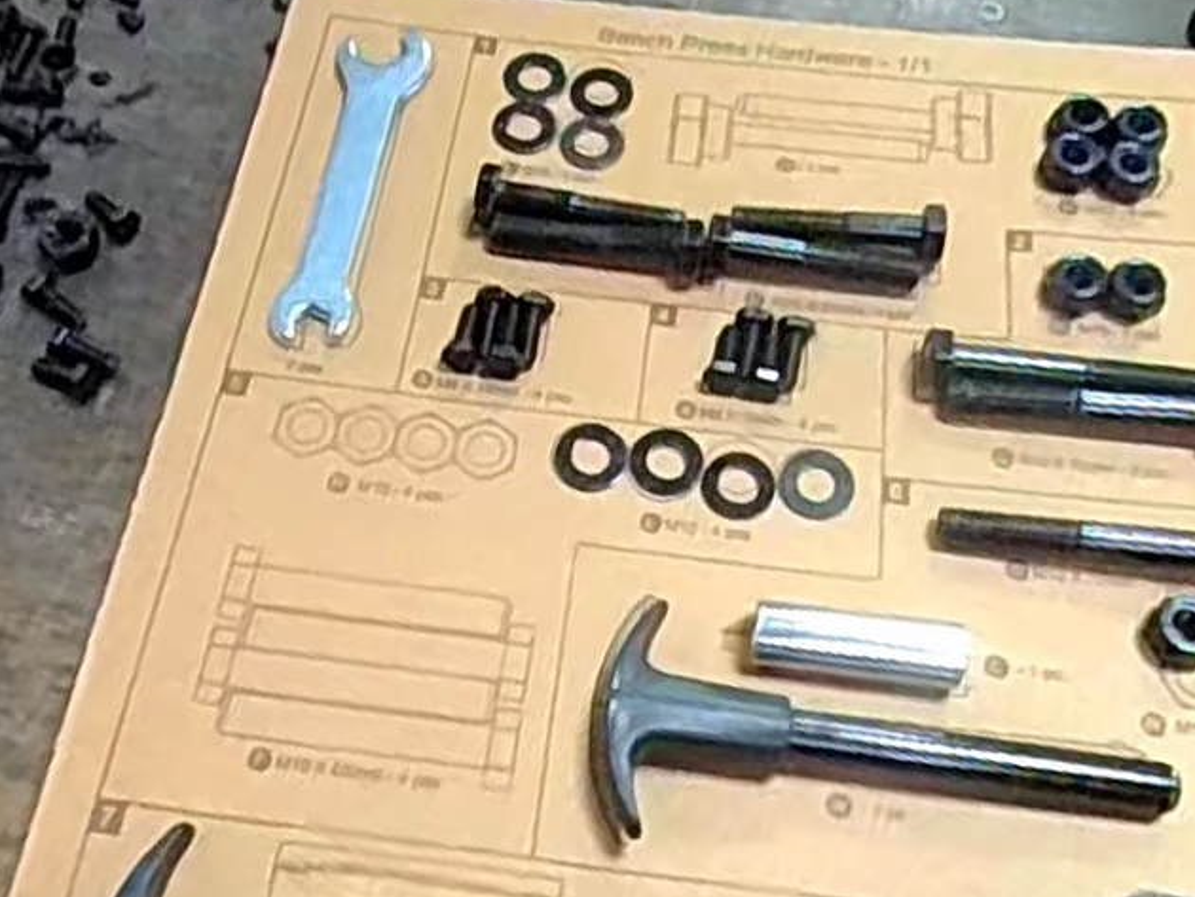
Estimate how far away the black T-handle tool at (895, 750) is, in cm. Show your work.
Edges: (597, 801), (1178, 775)
Real span across the line of sight ≈ 13.4 cm
Apparent span = √((1178 - 597)² + (801 - 775)²) = 582 px
Focal length ≈ 1370 px
Distance = focal length × real span / apparent span = 1370 × 13.4 / 582 = 31.5 cm
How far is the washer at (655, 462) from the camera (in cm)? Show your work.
Edges: (629, 462), (703, 462)
Real span across the line of sight ≈ 1.9 cm
Apparent span = 703 - 629 = 74 px
Distance = focal length × real span / apparent span = 1370 × 1.9 / 74 = 35.2 cm
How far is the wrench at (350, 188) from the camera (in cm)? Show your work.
Edges: (413, 29), (334, 342)
Real span across the line of sight ≈ 9.4 cm
Apparent span = √((413 - 334)² + (342 - 29)²) = 323 px
Distance = focal length × real span / apparent span = 1370 × 9.4 / 323 = 39.9 cm
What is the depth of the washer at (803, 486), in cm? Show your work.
Edges: (777, 485), (854, 485)
Real span across the line of sight ≈ 2.0 cm
Apparent span = 854 - 777 = 77 px
Distance = focal length × real span / apparent span = 1370 × 2.0 / 77 = 35.6 cm
